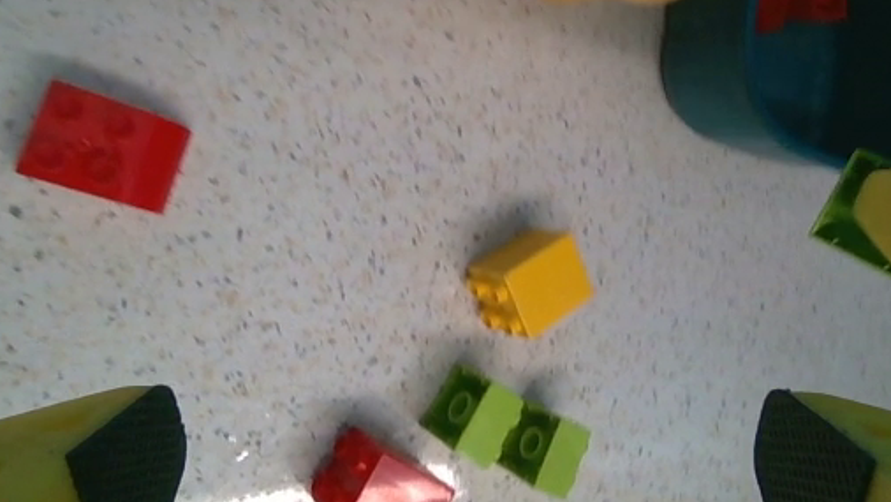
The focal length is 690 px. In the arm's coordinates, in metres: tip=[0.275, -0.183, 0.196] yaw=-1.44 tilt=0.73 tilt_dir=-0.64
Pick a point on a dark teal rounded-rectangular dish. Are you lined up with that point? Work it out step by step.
Dark teal rounded-rectangular dish: at (883, 51)
Spot straight below the gripper: (207, 276)
Offset right in the image: about 0.376 m
Offset up in the image: about 0.116 m
Image right, in the arm's axes = (cos(yaw), sin(yaw)) = (cos(-1.44), sin(-1.44)) = (0.130, -0.991)
Image up, in the arm's axes = (-sin(yaw), cos(yaw)) = (0.991, 0.130)
Move = offset right * image right + offset up * image up = 0.376 * (0.130, -0.991) + 0.116 * (0.991, 0.130) = (0.164, -0.358) m
Target = tip + move = (0.275, -0.183) + (0.164, -0.358) = (0.439, -0.541) m
Distance to move = sqrt(0.164^2 + (-0.358)^2) = 0.394 m
Lined up (within 0.02 m)? 0.394 >= 0.02, so no
